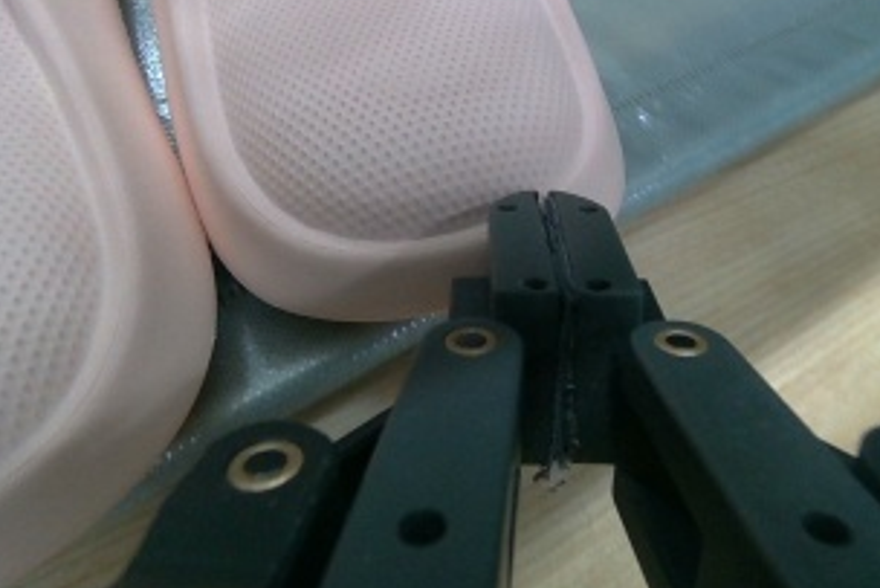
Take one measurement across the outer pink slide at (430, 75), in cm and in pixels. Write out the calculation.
True span ≈ 8.0 cm
Opposite edges: (179, 132), (583, 41)
Span in pixels = √((583 − 179)² + (132 − 41)²) = 414 px
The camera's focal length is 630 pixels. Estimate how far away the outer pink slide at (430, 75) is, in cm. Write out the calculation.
Depth = focal length × true span ÷ span in pixels = 630 × 8.0 ÷ 414 = 12.2 cm
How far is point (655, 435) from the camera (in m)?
0.065
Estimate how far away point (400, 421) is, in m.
0.062
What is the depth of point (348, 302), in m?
0.115
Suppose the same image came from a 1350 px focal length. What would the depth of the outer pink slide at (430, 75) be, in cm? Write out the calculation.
Depth = focal length × true span ÷ span in pixels = 1350 × 8.0 ÷ 414 = 26.1 cm
